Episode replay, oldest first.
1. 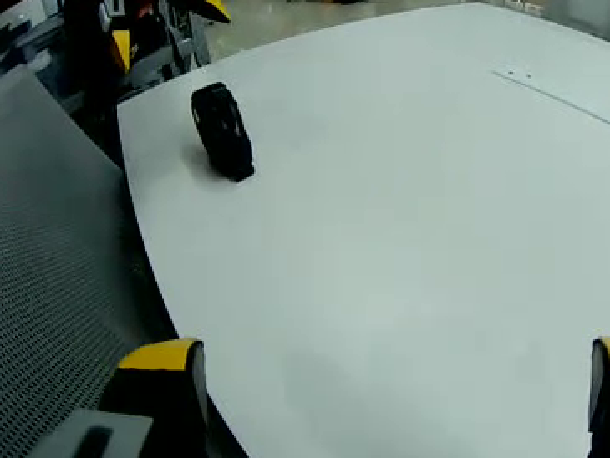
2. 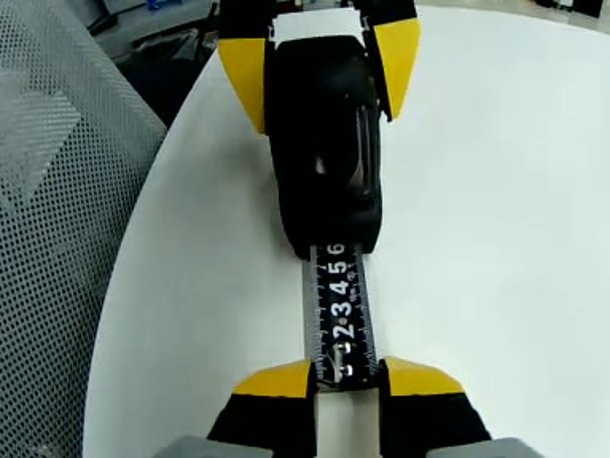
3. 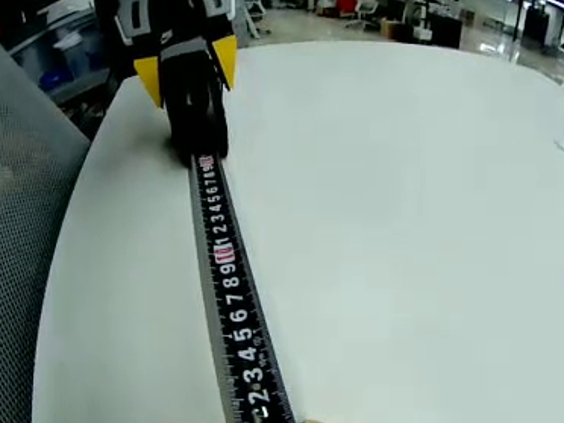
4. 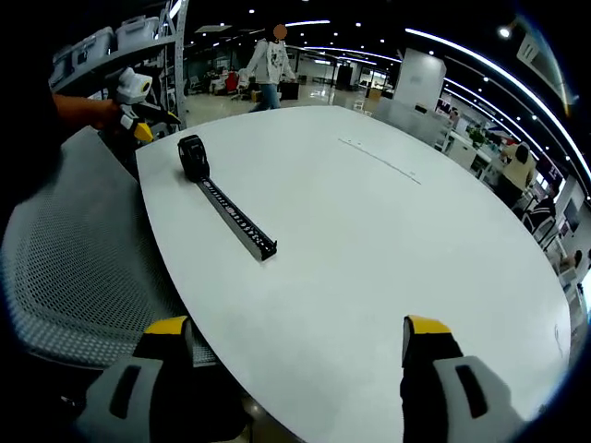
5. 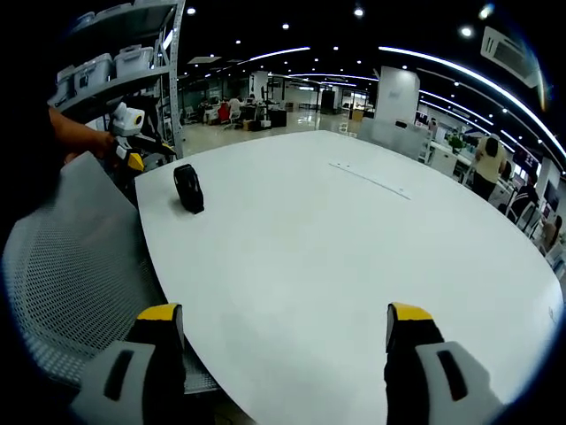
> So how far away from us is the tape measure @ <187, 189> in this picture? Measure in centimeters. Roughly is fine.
34 cm
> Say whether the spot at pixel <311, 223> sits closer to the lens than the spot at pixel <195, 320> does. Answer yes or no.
No
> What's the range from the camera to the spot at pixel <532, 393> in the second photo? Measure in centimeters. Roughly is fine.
11 cm
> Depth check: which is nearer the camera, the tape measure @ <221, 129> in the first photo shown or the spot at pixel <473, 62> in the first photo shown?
The tape measure @ <221, 129> in the first photo shown
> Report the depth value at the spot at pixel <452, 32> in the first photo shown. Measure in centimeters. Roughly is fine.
67 cm
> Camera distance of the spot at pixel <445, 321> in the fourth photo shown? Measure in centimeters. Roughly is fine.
20 cm
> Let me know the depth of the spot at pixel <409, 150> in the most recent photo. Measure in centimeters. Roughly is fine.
89 cm
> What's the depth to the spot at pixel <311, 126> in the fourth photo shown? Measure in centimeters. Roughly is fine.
66 cm
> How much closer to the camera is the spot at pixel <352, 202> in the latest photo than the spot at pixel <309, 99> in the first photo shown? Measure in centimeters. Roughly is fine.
7 cm
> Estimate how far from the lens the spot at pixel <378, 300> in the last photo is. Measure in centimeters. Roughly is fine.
22 cm
